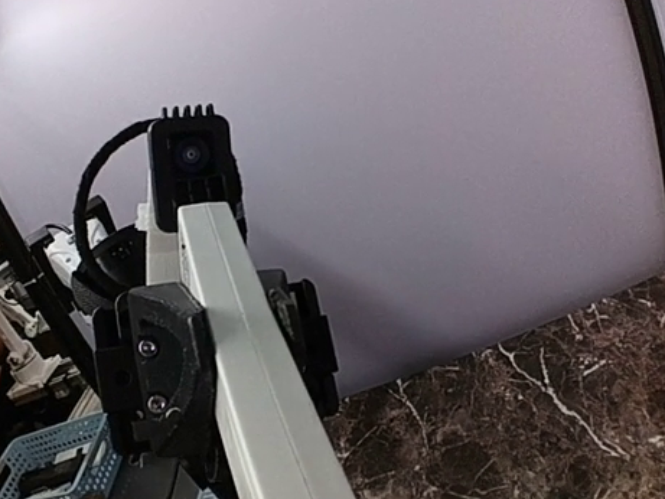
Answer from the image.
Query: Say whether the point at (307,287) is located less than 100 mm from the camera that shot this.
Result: No
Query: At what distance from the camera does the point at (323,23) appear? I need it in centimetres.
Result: 58.7
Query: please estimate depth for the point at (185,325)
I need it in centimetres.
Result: 12.9
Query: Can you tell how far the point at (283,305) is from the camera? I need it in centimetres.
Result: 14.4
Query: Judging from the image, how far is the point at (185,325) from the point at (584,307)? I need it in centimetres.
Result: 70.6
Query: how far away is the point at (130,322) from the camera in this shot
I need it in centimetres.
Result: 18.5
